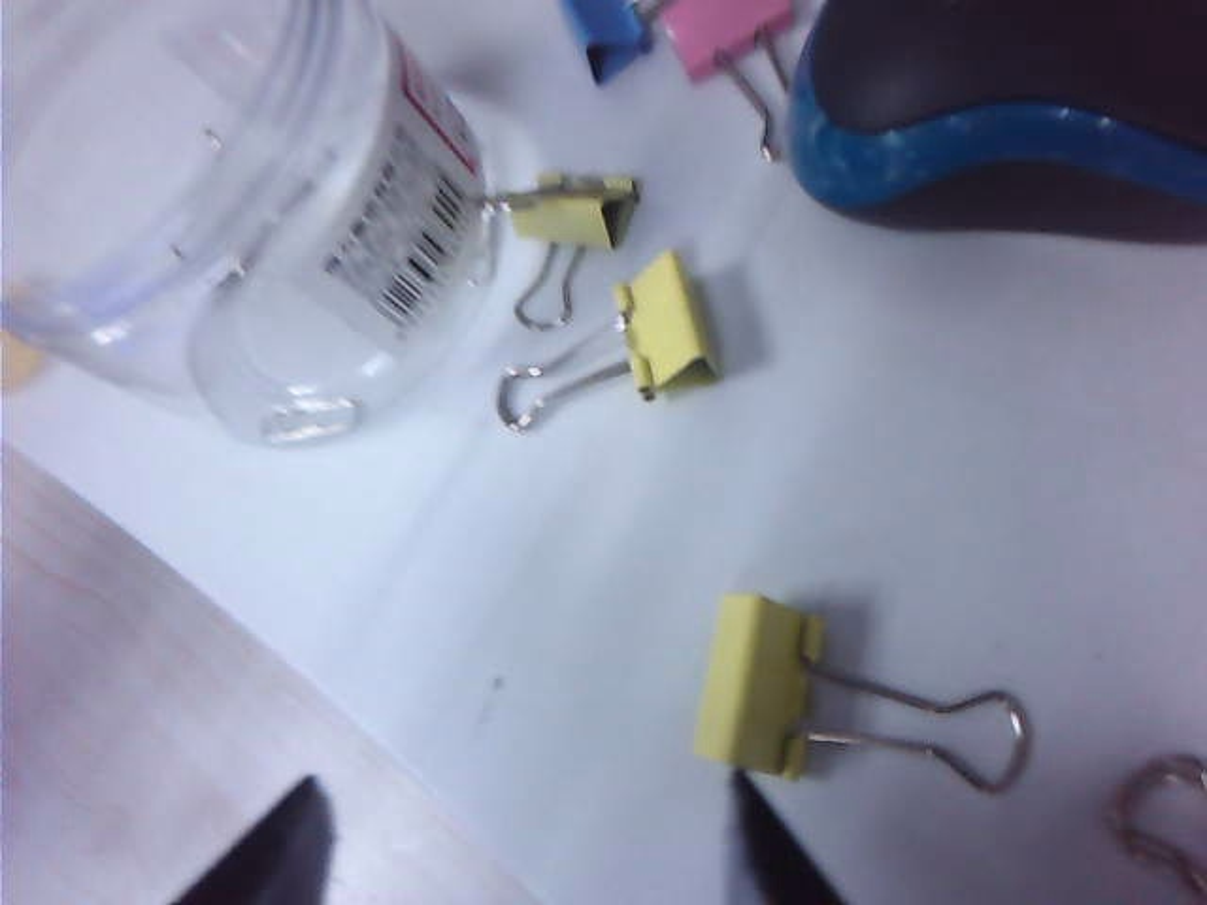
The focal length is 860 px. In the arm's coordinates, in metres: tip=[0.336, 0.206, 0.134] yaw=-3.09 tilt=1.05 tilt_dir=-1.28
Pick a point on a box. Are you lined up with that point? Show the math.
Box: pixel (229, 189)
Where the gripper would land if lowered straight down: (687, 813)
Gap right in the image ≈ -0.060 m
Gap up in the image ≈ 0.097 m
Image right, in the arm's axes = (cos(yaw), sin(yaw)) = (cos(-3.09), sin(-3.09)) = (-0.999, -0.052)
Image up, in the arm's axes = (-sin(yaw), cos(yaw)) = (0.052, -0.999)
Move = gap right × image right + gap up × image up = -0.060 × (-0.999, -0.052) + 0.097 × (0.052, -0.999) = (0.065, -0.094) m
Target = tip + move = (0.336, 0.206) + (0.065, -0.094) = (0.401, 0.112) m
Distance to move = √(0.065² + (-0.094)²) = 0.114 m
Lined up (within 0.02 m)? 0.114 ≥ 0.02, so no
